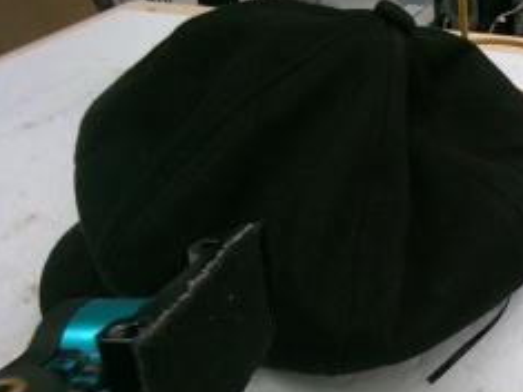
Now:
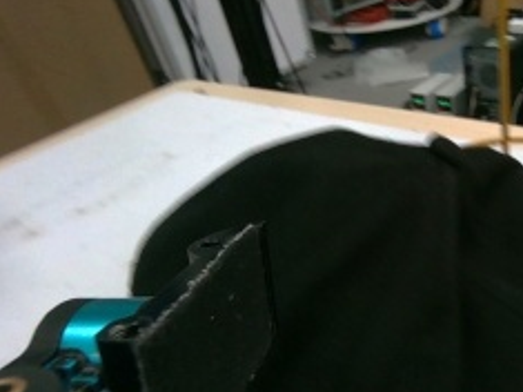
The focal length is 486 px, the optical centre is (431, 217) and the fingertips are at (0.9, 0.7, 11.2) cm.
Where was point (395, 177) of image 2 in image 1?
[342, 38]
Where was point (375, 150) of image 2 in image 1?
[319, 12]
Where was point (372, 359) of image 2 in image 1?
[320, 205]
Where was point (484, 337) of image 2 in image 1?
[435, 193]
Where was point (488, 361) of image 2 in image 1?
[440, 214]
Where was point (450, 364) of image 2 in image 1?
[400, 211]
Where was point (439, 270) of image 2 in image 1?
[387, 125]
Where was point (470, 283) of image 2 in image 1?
[422, 146]
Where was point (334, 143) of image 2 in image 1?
[275, 5]
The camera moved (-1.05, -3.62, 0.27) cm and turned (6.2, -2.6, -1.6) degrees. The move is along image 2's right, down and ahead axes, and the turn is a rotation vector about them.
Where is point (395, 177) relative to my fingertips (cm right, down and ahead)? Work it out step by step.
Same point in image 1: (342, 38)
Lens distortion: small
With the camera's turn undone = (342, 38) rotated by (-6.2, 2.6, 1.6) degrees = (371, 95)
Disparity in y = 95 - 177 = -82 px
Pixels from centre = 95 - 217 = -122 px
Depth = (focal length * move down - pixels from centre * move ahead) / disparity = (486 * (-3.62) - (-122) * 0.27) / (-82) = (-1759.32 - (-32.94)) / (-82) = -1726.38 / (-82) = 21.1 cm
Right of the camera = (x - centre x) * depth / focal length = (395 - 431) * 21.1 / 486 = -1.6 cm
Down from the camera = (y - centre y) * depth / focal length = (177 - 217) * 21.1 / 486 = -1.7 cm
Offset = (right, down, depth) - fingertips = (-1.6, -1.7, 21.1) - (0.9, 0.7, 11.2) = (-2.5, -2.4, 9.9) cm
Is that point where the fingertips would close? no
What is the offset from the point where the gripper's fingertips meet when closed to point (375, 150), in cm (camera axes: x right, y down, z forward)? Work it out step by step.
Same point in image 1: (319, 12)
Lens distortion: small
With the camera's turn undone = (319, 12) rotated by (-6.2, 2.6, 1.6) degrees = (351, 70)
Disparity in y = 70 - 150 = -80 px
Pixels from centre = 70 - 217 = -147 px
Depth = (focal length * move down - pixels from centre * move ahead) / disparity = (486 * (-3.62) - (-147) * 0.27) / (-80) = (-1759.32 - (-39.69)) / (-80) = -1719.63 / (-80) = 21.5 cm
Right of the camera = (x - centre x) * depth / focal length = (375 - 431) * 21.5 / 486 = -2.5 cm
Down from the camera = (y - centre y) * depth / focal length = (150 - 217) * 21.5 / 486 = -3.0 cm
Offset = (right, down, depth) - fingertips = (-2.5, -3.0, 21.5) - (0.9, 0.7, 11.2) = (-3.4, -3.7, 10.3) cm
Is that point where the fingertips would close? no
